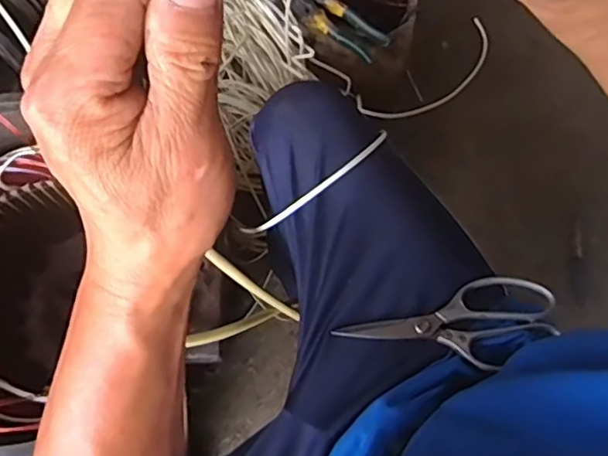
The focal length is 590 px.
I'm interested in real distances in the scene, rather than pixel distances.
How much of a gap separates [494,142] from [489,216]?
130 mm

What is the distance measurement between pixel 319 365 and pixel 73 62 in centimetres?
42.6

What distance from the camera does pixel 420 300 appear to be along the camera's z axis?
56.0cm

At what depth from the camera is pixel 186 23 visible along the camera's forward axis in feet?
0.59

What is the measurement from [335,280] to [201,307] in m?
0.13

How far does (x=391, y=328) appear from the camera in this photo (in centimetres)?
55.6

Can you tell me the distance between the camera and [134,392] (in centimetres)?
24.5

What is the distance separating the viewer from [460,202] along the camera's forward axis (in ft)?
3.44

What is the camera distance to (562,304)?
3.317ft

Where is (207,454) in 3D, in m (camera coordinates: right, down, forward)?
(-0.153, 0.359, 0.942)

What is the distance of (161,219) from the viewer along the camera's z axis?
0.670ft

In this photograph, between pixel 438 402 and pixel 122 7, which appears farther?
pixel 438 402

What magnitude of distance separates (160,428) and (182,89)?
0.529 ft

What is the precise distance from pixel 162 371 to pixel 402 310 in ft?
1.12

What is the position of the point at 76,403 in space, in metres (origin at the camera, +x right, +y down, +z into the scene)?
(-0.092, 0.071, 0.240)

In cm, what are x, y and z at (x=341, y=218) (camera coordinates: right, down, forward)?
(3.6, -0.9, 57.0)

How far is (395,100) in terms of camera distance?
91.3 cm

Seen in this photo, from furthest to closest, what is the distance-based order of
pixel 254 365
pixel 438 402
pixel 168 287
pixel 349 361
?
1. pixel 254 365
2. pixel 349 361
3. pixel 438 402
4. pixel 168 287

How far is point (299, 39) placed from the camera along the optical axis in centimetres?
85.2

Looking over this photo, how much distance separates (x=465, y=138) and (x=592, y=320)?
375mm

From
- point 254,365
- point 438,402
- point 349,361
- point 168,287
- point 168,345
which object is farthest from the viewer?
point 254,365

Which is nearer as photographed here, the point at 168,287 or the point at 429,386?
the point at 168,287

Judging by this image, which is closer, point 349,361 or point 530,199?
point 349,361
